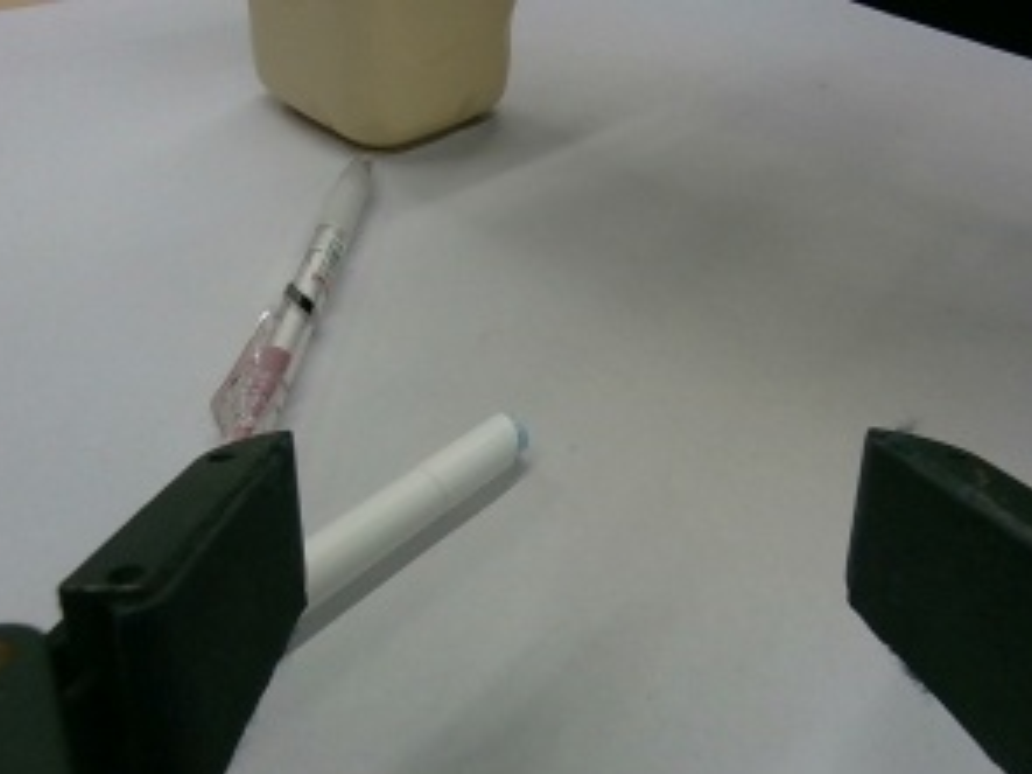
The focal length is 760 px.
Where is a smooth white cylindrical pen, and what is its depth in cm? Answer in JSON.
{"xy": [453, 474], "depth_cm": 17.3}
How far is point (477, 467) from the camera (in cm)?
17.6
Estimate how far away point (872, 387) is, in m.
0.224
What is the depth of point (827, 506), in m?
0.190
